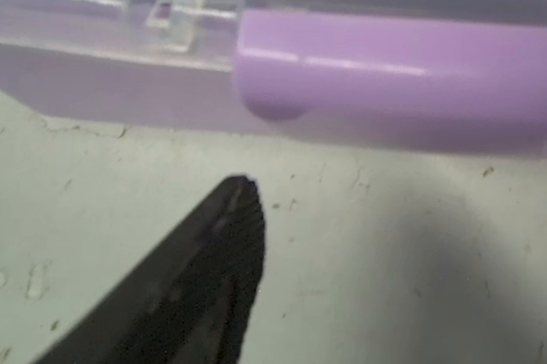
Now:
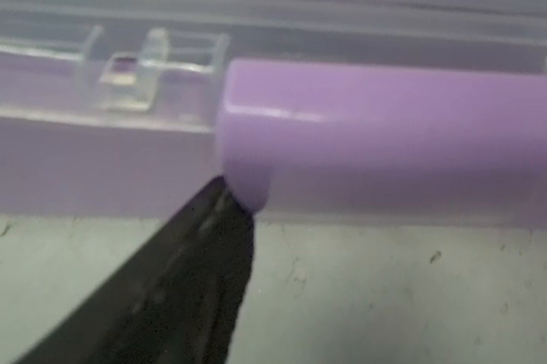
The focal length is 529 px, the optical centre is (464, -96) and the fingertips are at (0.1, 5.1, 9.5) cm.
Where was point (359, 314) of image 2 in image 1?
[418, 218]
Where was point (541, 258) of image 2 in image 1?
out of view
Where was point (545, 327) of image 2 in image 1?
out of view
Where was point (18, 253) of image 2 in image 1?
[133, 152]
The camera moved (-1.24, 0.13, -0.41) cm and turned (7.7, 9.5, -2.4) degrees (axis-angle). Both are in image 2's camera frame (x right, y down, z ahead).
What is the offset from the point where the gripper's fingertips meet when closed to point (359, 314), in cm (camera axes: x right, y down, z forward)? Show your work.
Same point in image 1: (418, 218)
Lens distortion: small
Without the rotation = (418, 218) rotated by (-7.7, -9.5, 2.4) degrees = (301, 332)
Parallax in x = 301 - 359 = -58 px
Pixels from centre = 301 - 464 = -163 px
Depth = (focal length × move right - pixels from centre × move ahead) / parallax = (529 × (-1.24) - (-163) × (-0.41)) / (-58) = (-655.96 - 66.83) / (-58) = -722.79 / (-58) = 12.5 cm
Right of the camera ≈ -2.5 cm
Down from the camera ≈ 9.1 cm
From the fingertips = (right, down, depth) - fingertips = (-2.5, 9.1, 12.5) - (0.1, 5.1, 9.5) = (-2.6, 4.0, 3.0) cm
Between the fingers? no
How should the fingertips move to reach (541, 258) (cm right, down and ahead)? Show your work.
Same point in image 1: out of view, so can't triangulate
Depth by eye ≈ 14.1 cm
Right of the camera ≈ 2.1 cm
Down from the camera ≈ 8.8 cm
From the fingertips = (right, down, depth) - fingertips = (2.1, 8.8, 14.1) - (0.1, 5.1, 9.5) = (2.0, 3.7, 4.6) cm
Between the fingers? no
